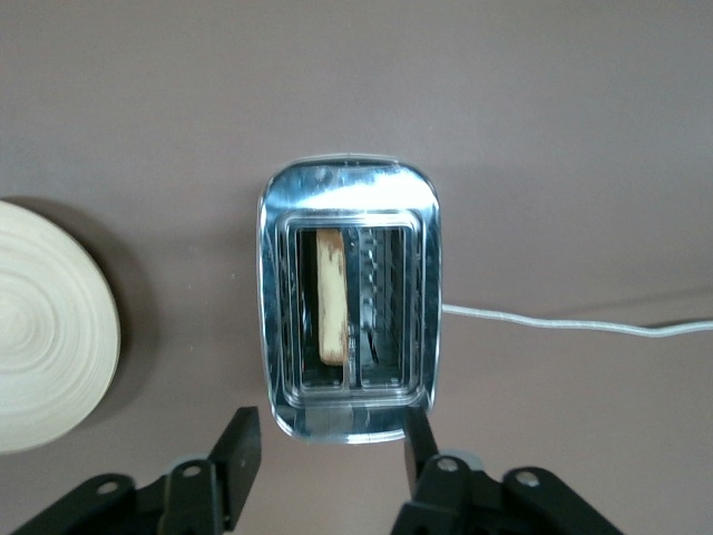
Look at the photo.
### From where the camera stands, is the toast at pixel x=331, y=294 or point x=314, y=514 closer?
the toast at pixel x=331, y=294

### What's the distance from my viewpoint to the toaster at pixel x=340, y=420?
377 mm

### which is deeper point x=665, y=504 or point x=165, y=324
point x=665, y=504

